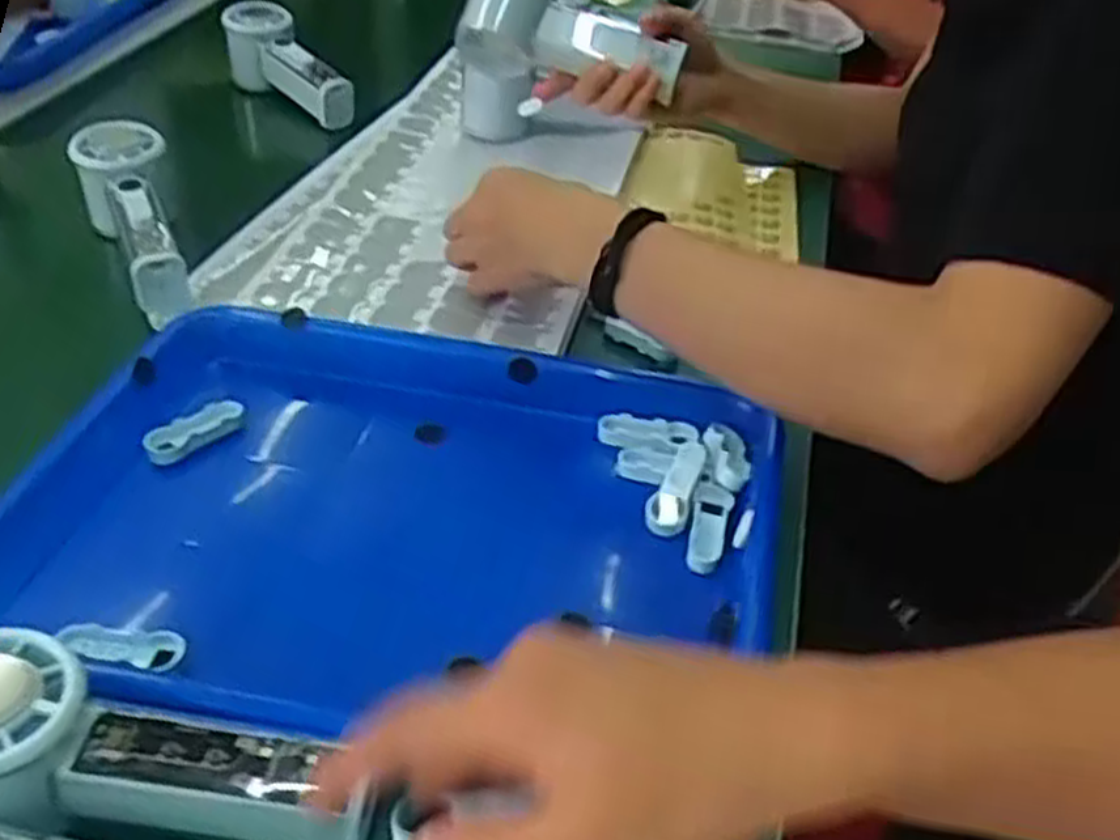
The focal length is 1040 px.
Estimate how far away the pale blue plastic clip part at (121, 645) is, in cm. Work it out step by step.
Endpoints: (56, 637), (187, 649)
True size ≈ 5.2 cm
Apparent size = √((187 − 56)² + (649 − 637)²) = 132 px
Distance from the camera = focal length × true size / apparent size = 1040 × 5.2 / 132 = 41.0 cm
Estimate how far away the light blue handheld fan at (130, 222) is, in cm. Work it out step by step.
Endpoints: (103, 120), (173, 320)
True size ≈ 12.9 cm
Apparent size = √((173 − 103)² + (320 − 120)²) = 212 px
Distance from the camera = focal length × true size / apparent size = 1040 × 12.9 / 212 = 63.3 cm
